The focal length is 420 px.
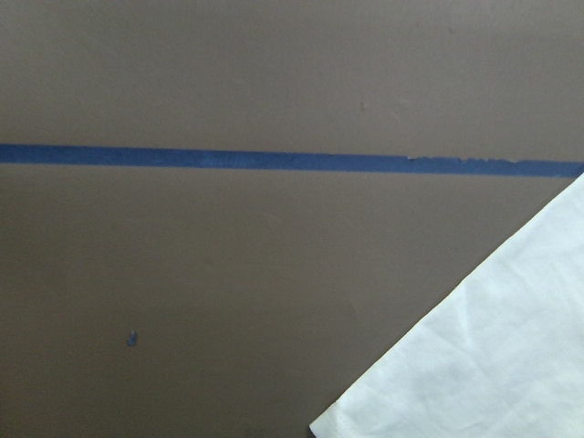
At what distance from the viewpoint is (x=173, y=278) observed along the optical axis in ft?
0.76

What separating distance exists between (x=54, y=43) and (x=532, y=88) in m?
0.27

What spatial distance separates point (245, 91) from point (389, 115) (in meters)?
0.08

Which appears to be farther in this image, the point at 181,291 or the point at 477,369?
the point at 477,369

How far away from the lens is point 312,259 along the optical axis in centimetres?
23.9

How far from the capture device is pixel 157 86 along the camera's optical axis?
22.6cm

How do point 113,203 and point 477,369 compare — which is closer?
point 113,203

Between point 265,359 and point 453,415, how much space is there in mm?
116

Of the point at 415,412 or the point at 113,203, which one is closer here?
the point at 113,203

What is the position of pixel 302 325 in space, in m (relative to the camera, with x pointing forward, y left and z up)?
(0.240, -0.006, -0.059)

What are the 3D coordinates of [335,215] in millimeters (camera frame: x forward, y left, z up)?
(240, -24, 3)

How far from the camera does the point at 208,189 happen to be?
0.758 ft

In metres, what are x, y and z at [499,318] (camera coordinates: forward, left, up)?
(0.251, -0.123, -0.057)

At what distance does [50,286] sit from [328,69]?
0.623 feet

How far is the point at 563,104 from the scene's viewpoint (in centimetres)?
25.5

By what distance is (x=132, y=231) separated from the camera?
227mm

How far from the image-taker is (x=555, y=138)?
25.5cm

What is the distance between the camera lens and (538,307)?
254mm

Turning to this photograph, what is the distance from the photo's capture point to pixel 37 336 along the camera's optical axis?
22.3cm

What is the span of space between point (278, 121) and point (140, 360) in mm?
151

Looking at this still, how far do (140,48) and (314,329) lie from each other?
180 millimetres
